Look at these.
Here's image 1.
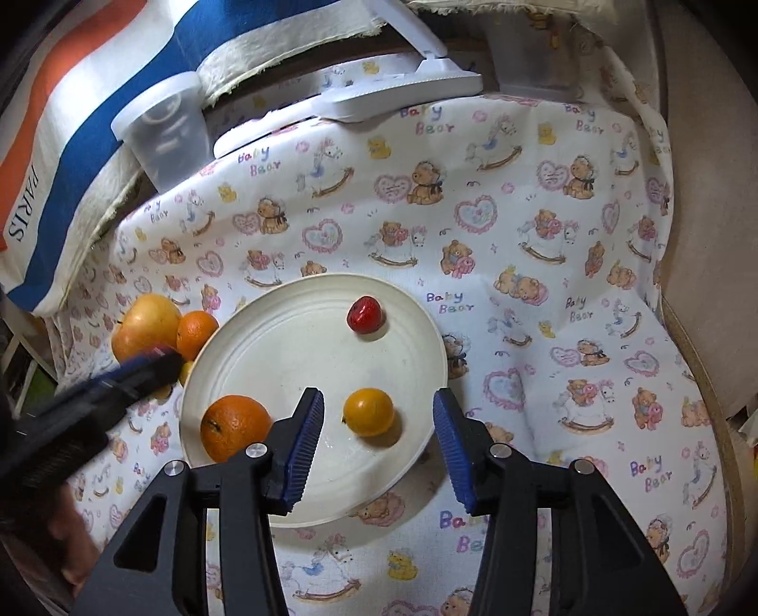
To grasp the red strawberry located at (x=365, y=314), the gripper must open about 0.028 metres.
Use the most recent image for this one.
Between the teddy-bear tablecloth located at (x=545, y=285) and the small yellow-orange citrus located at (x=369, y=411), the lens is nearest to the small yellow-orange citrus.
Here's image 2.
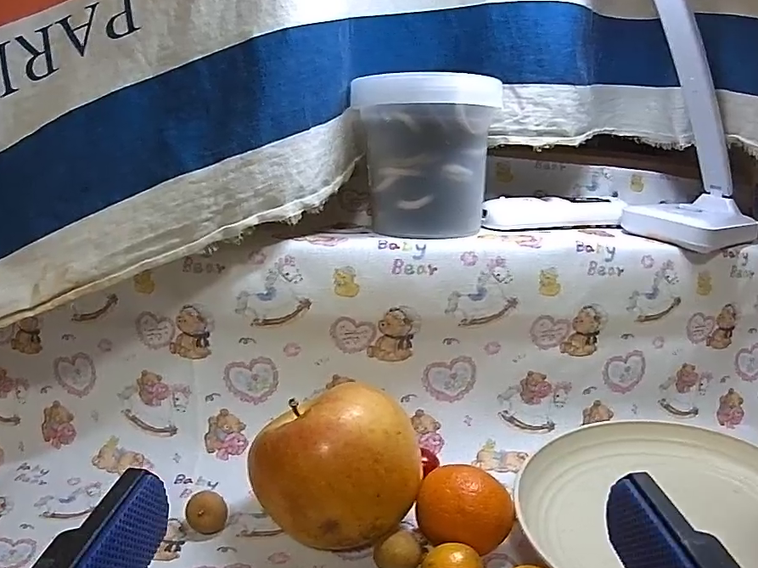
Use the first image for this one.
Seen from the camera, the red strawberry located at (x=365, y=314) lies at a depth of 0.207 metres.
